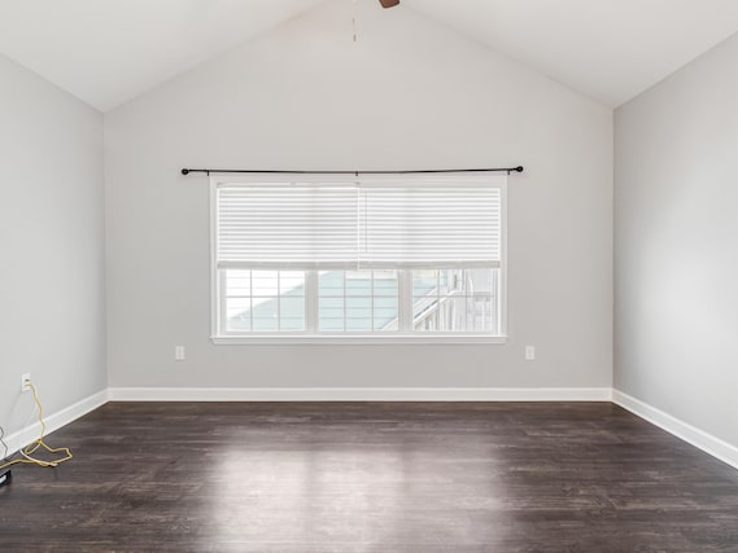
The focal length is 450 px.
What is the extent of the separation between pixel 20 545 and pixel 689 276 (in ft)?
14.0

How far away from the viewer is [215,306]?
420 cm

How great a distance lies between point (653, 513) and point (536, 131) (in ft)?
10.4

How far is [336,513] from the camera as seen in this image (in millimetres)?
2270

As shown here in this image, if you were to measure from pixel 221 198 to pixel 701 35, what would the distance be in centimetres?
386

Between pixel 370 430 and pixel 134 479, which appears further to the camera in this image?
pixel 370 430

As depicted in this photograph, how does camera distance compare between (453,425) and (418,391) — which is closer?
(453,425)

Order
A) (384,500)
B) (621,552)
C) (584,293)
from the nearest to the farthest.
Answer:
(621,552) → (384,500) → (584,293)

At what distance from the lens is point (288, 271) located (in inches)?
168

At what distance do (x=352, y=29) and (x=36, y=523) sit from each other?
14.0 feet

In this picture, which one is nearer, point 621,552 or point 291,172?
point 621,552

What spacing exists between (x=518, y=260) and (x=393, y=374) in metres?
1.57

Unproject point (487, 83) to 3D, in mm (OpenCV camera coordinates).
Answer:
(1088, -1783, 4143)

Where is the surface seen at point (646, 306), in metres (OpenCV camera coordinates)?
(2.29, 0.25, 3.73)

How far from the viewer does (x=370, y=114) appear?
4.13 meters

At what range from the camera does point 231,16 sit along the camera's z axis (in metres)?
3.69

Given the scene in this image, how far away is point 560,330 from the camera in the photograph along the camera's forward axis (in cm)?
420

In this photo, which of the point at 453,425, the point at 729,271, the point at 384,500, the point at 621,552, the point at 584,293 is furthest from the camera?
the point at 584,293

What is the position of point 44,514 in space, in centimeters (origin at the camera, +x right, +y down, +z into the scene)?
(-165, 121, 226)

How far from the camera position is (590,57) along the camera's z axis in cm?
360

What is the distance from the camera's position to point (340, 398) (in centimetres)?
418

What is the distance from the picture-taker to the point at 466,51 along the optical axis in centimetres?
414

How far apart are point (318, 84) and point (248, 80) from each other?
2.13 feet
